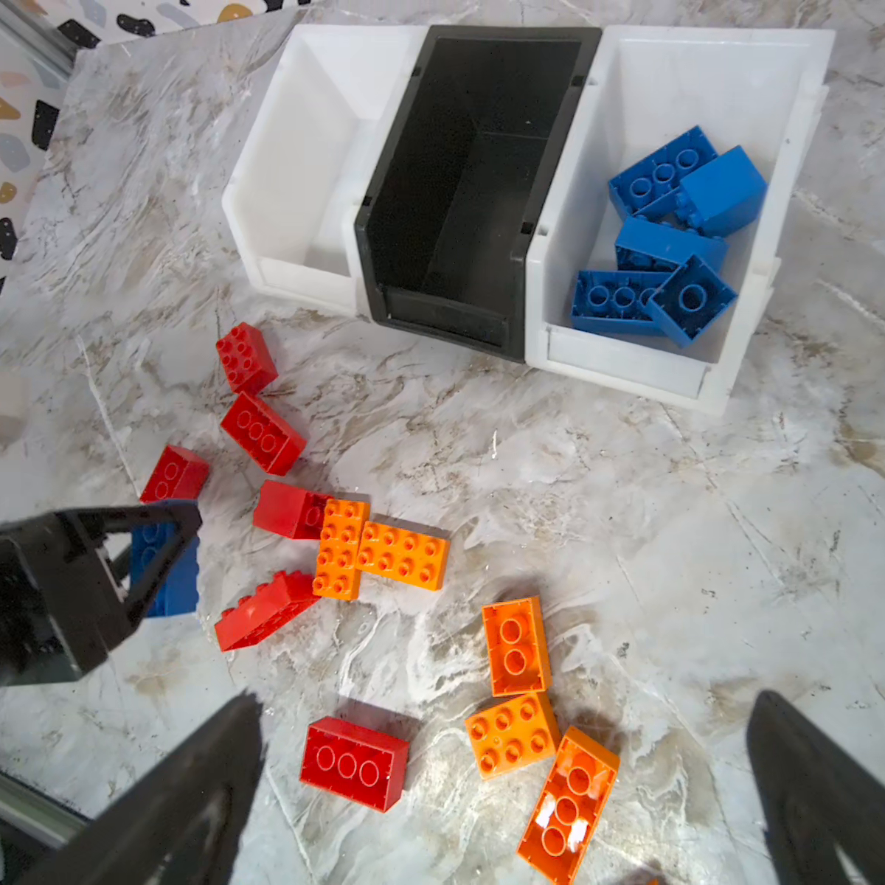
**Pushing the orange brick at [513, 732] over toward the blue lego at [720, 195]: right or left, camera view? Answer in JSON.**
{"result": "right"}

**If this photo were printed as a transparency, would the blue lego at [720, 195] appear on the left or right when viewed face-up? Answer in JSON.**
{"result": "right"}

